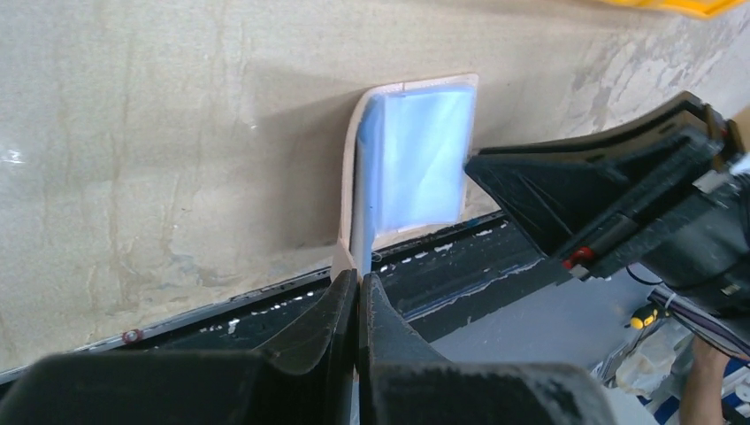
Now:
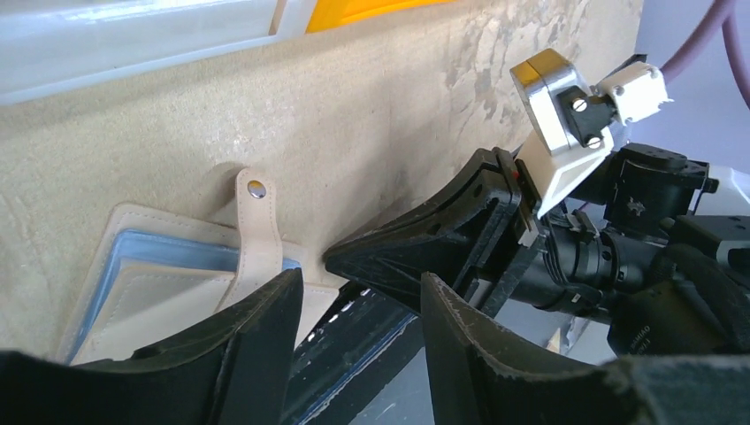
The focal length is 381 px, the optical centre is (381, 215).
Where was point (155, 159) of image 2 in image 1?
[345, 50]
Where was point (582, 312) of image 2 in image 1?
moved
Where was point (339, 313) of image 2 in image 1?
[412, 258]
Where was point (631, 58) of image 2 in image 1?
hidden
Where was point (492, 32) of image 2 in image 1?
[627, 54]
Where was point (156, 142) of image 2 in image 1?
[352, 35]
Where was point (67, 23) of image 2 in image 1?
out of view
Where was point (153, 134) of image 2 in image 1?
[353, 28]
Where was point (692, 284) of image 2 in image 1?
out of view
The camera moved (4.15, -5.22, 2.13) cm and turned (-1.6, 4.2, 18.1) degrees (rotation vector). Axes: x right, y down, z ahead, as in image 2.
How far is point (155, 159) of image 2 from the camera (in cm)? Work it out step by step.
Same point in image 1: (345, 50)
Lens distortion: small
Corrected for the turn = (345, 50) rotated by (1.6, -4.2, -18.1) degrees = (264, 59)
Parallax in x = 264 - 155 = 109 px
Pixels from centre = 264 - 381 = -117 px
Depth = (focal length * move right - pixels from centre * move ahead) / parallax = (381 * 4.15 - (-117) * 2.13) / 109 = (1581.15 - (-249.21)) / 109 = 1830.36 / 109 = 16.8 cm
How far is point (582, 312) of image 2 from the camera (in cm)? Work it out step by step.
Same point in image 1: it moved, so can't triangulate
Depth by eye: about 22.2 cm
